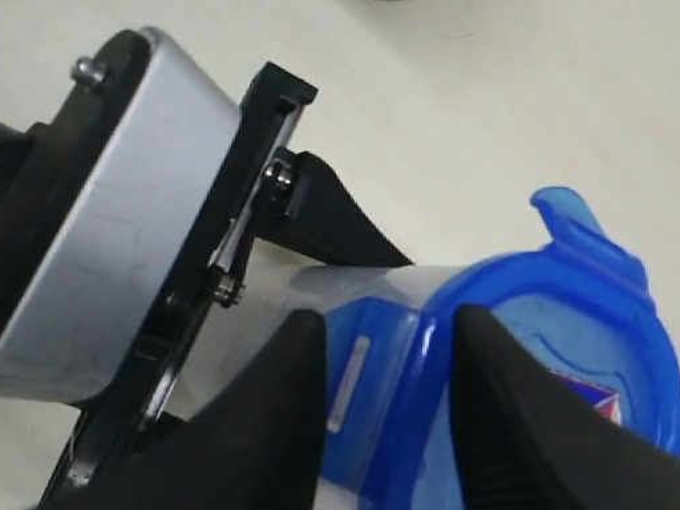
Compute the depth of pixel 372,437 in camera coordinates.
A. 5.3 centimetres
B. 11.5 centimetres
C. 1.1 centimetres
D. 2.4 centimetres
B.
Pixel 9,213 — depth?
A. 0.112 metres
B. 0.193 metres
A.
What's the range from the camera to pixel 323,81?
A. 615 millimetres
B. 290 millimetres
B.
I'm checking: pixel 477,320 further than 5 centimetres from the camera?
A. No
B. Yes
B.
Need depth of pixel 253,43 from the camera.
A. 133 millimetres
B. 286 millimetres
B.
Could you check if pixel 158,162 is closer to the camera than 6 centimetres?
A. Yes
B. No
B.
